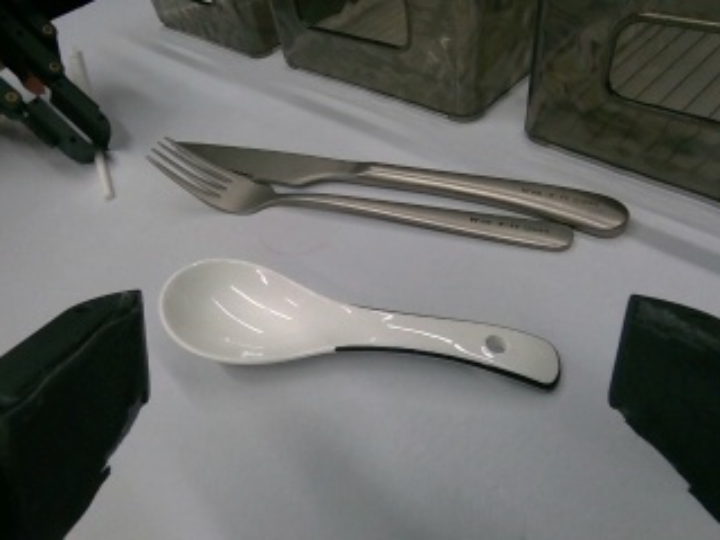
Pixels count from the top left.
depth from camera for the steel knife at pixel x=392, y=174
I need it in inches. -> 8.7in.
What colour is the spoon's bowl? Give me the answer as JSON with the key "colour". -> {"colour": "white"}
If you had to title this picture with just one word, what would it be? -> Cutlery
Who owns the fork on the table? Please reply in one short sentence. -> The photo can't tell me who owns the fork.
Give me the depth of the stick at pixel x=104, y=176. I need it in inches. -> 10.6in.
